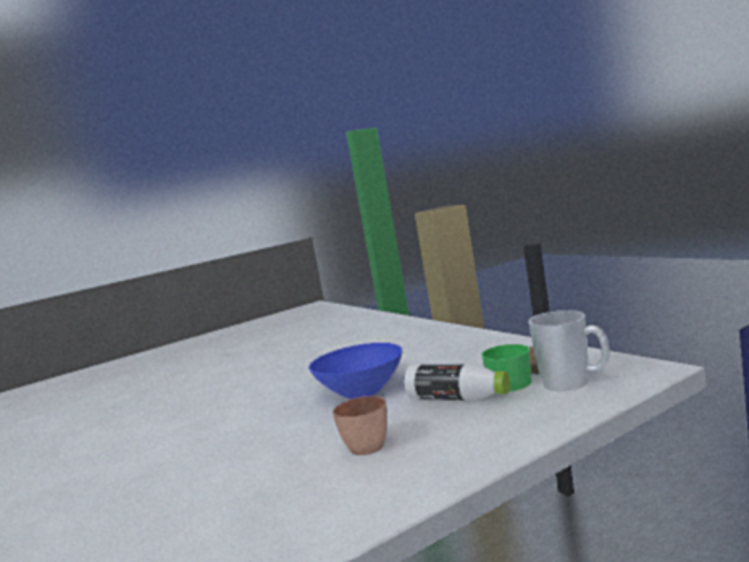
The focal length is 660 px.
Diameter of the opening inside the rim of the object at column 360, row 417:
6.1 cm
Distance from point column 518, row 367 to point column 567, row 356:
7.2 cm
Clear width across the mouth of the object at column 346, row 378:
14.0 cm
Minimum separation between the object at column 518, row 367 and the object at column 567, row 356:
0.9 cm
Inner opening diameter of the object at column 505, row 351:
6.4 cm
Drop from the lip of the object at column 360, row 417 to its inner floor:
4.8 cm
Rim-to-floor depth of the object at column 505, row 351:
4.3 cm
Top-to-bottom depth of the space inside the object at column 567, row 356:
8.7 cm
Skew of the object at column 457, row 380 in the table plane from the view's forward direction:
58 deg
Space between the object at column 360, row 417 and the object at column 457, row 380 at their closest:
10.1 cm
